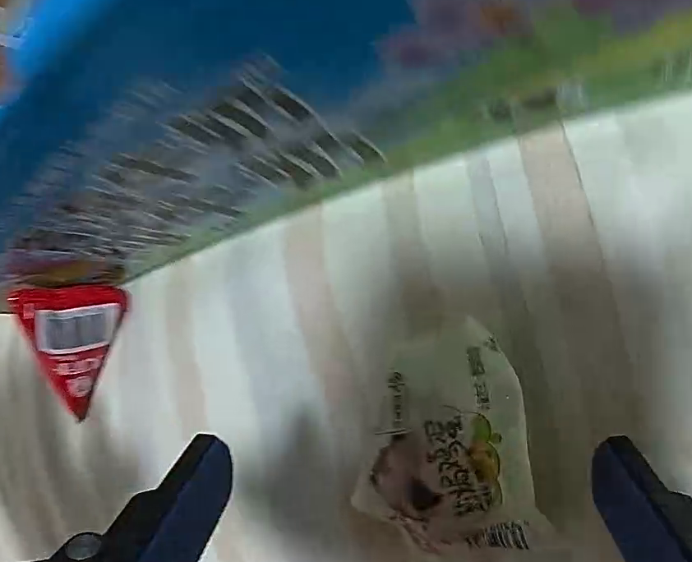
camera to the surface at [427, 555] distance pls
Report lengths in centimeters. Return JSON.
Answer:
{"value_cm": 14.8}
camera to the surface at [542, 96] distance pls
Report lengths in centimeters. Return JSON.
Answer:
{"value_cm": 11.9}
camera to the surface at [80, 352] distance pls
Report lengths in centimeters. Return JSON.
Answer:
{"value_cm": 21.5}
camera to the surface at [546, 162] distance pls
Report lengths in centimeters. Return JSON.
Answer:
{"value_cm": 13.6}
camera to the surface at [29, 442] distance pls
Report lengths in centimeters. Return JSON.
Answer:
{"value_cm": 25.7}
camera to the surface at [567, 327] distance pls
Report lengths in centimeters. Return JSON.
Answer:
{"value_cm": 13.0}
